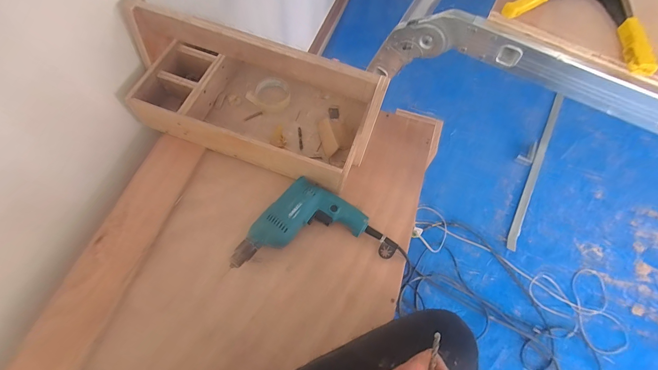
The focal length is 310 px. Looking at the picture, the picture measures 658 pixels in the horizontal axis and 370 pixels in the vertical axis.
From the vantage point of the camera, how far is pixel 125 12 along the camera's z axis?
0.553 metres

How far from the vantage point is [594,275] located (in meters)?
1.259

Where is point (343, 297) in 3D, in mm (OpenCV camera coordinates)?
(27, 210, 570)

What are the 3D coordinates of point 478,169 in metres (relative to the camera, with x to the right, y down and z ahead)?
(0.721, -0.074, 1.469)

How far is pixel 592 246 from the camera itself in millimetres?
1304

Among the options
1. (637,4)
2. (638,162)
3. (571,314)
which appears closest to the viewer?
(637,4)

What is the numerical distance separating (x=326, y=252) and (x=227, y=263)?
19.1 cm

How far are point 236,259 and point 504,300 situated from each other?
3.751 feet

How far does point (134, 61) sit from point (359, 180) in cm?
53.5

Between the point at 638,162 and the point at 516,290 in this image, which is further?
the point at 638,162

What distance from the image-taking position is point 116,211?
607 mm

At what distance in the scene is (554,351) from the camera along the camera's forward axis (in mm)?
1132

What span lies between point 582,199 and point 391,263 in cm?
132.7

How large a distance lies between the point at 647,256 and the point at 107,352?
6.253 feet

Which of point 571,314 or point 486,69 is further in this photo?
point 486,69

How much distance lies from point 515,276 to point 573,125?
87.6cm

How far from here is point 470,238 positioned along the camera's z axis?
1.316 metres

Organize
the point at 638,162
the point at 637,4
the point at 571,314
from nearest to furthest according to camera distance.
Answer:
the point at 637,4, the point at 571,314, the point at 638,162

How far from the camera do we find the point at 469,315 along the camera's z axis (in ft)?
3.927

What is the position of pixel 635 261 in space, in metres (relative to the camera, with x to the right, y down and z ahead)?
(1.281, 0.320, 1.278)

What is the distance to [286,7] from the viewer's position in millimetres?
1159

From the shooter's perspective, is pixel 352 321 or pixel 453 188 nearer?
pixel 352 321

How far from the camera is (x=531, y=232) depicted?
1334 millimetres
